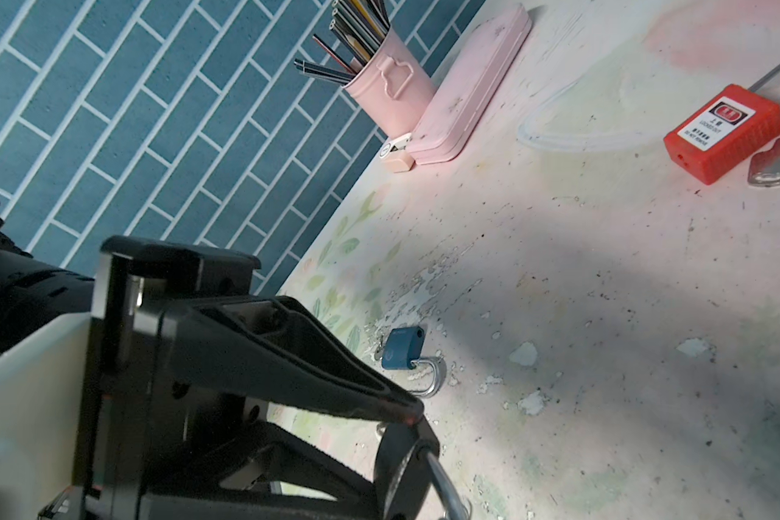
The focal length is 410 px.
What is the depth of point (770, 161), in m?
0.23
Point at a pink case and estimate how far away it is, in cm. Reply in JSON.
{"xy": [465, 92], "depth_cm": 48.1}
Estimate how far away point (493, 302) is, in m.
0.34
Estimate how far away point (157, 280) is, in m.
0.13
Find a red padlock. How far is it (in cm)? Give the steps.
Location: (737, 123)
Opposite edges: (745, 88), (778, 136)
Apparent span = √((778 - 745)² + (136 - 88)²) = 58 px
Actual span ≈ 3.3 cm
Depth = focal length × actual span / apparent span = 410 × 3.3 / 58 = 23.3 cm
